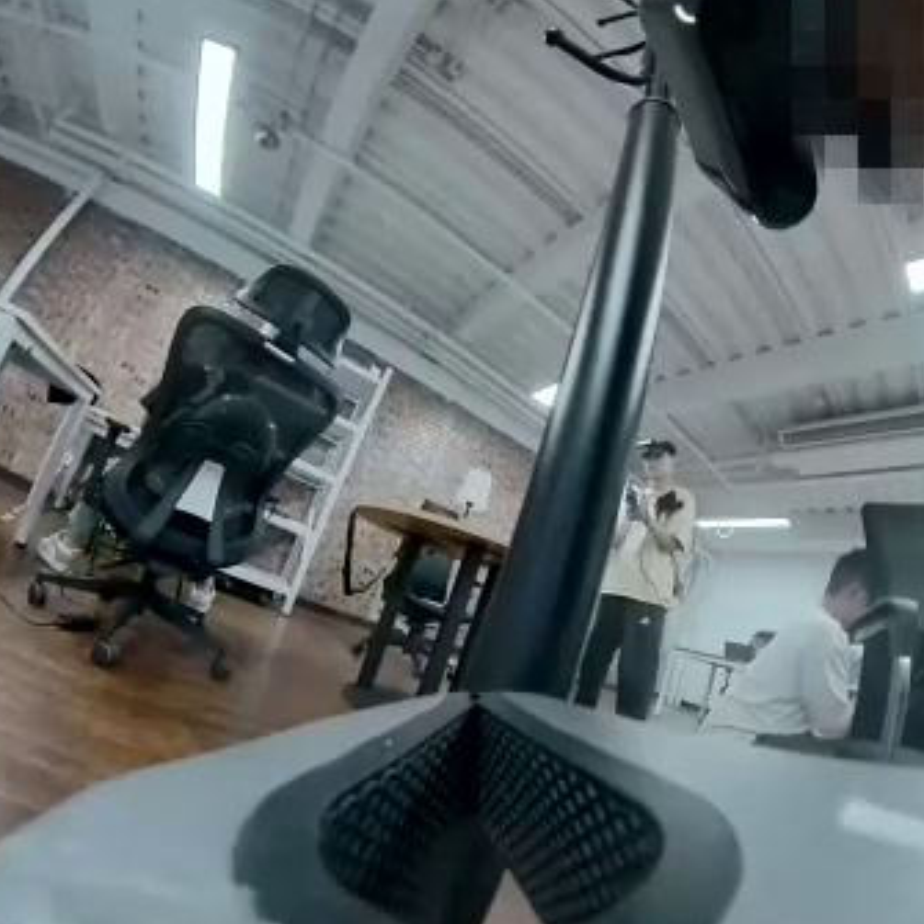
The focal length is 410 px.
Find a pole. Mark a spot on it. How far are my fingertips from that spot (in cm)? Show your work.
Where the fingertips would meet: at (488, 674), depth ≈ 11.0 cm
Pole: at (541, 610), depth ≈ 18.9 cm
Forward = object depth − fingertip depth = 18.9 − 11.0 = 7.9 cm
Right of the fingertips ≈ 3.0 cm
Down from the fingertips ≈ 0.7 cm
Straight-line distance = √(forward² + right² + down²) = √(7.9² + 3.0² + 0.7²) = 8.5 cm
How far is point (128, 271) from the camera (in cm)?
266.1
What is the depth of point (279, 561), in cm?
320.3
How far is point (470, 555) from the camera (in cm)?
155.8
